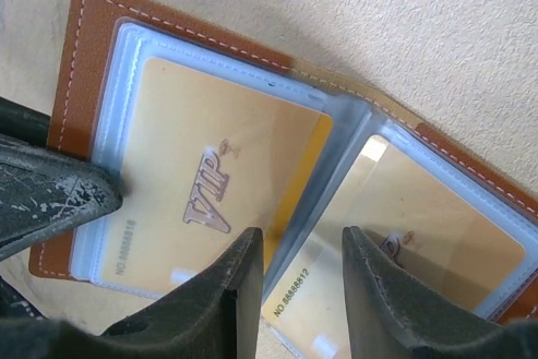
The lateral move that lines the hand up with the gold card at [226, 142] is 0.02m left.
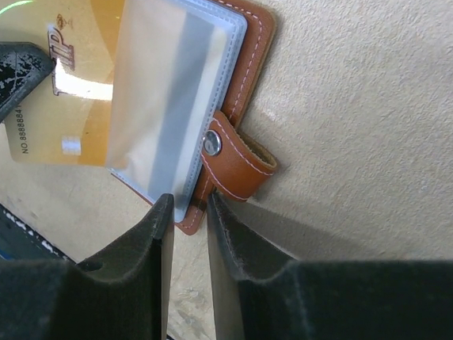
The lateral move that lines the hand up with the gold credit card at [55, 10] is 0.05m left.
